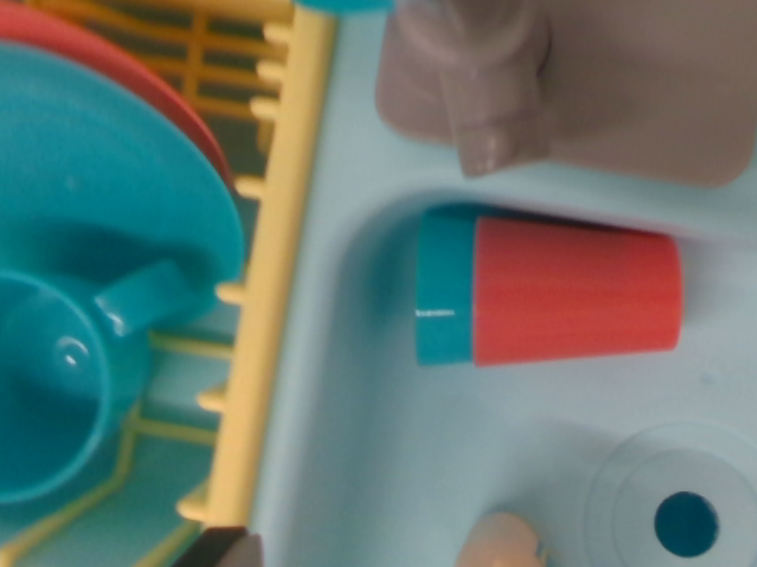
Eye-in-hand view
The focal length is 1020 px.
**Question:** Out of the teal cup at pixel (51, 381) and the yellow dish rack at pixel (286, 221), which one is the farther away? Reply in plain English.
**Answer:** When the teal cup at pixel (51, 381) and the yellow dish rack at pixel (286, 221) are compared by camera distance, the farther is the teal cup.

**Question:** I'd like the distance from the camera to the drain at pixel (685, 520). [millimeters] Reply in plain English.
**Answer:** Seen from the camera, the drain at pixel (685, 520) lies at a depth of 295 mm.

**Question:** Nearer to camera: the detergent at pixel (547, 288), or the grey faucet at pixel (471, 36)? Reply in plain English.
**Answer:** Of the grey faucet at pixel (471, 36) and the detergent at pixel (547, 288), the one nearer the lens is the grey faucet.

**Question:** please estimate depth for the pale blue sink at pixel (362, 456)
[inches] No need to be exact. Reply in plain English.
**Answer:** The distance between the lens and the pale blue sink at pixel (362, 456) is 11 in.

